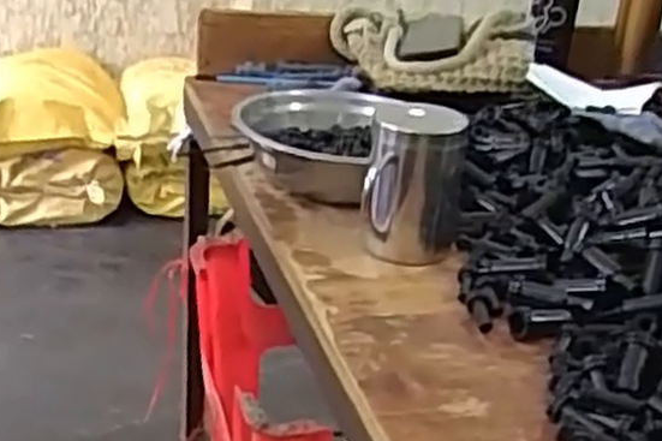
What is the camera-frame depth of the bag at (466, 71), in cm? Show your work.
Edges: (330, 43), (534, 48)
Physical size across the line of sight ~ 26.7 cm
Apparent size = sqrt((534 - 330)**2 + (48 - 43)**2) = 204 px
Focal length ~ 950 px
Depth = focal length * physical size / apparent size = 950 * 26.7 / 204 = 124.3 cm
